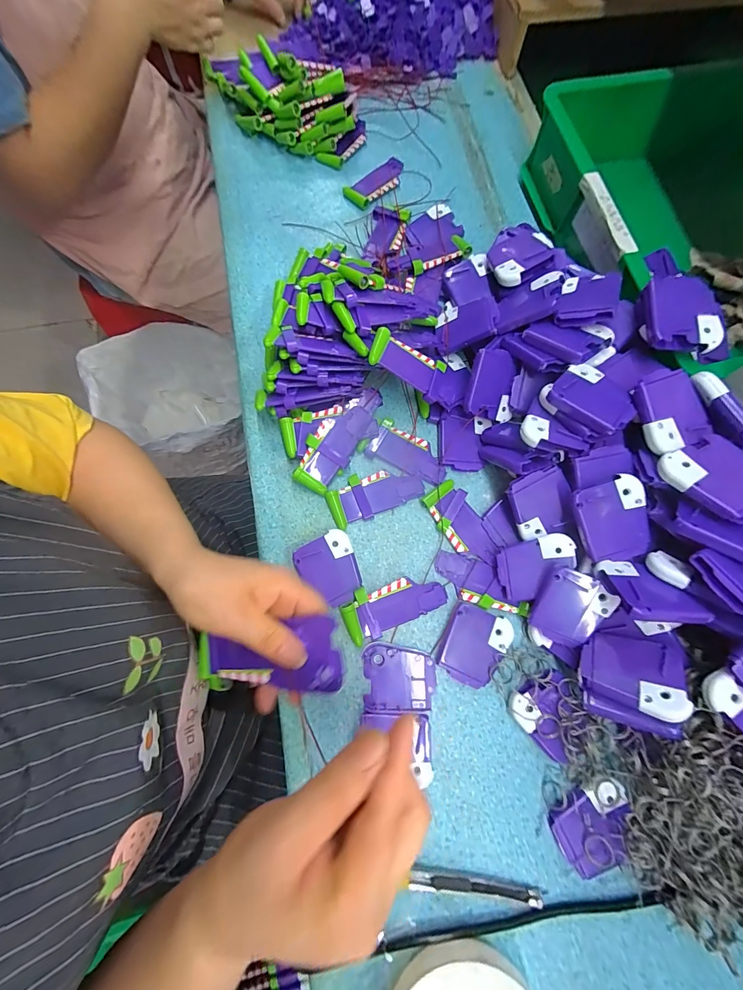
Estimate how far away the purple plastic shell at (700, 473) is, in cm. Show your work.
Edge pixels: (715, 433), (715, 515)
True size ≈ 5.7 cm
Apparent size = 515 - 433 = 82 px
Focal length ≈ 360 px
Distance from the camera = focal length × true size / apparent size = 360 × 5.7 / 82 = 25.0 cm
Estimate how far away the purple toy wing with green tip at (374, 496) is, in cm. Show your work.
Edge pixels: (331, 516), (419, 479)
True size ≈ 9.1 cm
Apparent size = √((419 - 331)² + (516 - 479)²) = 95 px
Distance from the camera = focal length × true size / apparent size = 360 × 9.1 / 95 = 34.5 cm
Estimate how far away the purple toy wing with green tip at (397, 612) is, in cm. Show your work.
Edge pixels: (347, 633), (441, 584)
True size ≈ 9.2 cm
Apparent size = √((441 - 347)² + (633 - 584)²) = 106 px
Distance from the camera = focal length × true size / apparent size = 360 × 9.2 / 106 = 31.2 cm
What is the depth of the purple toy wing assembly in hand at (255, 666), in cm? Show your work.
Edge pixels: (198, 656), (342, 656)
True size ≈ 10.7 cm
Apparent size = 342 - 198 = 144 px
Distance from the camera = focal length × true size / apparent size = 360 × 10.7 / 144 = 26.7 cm
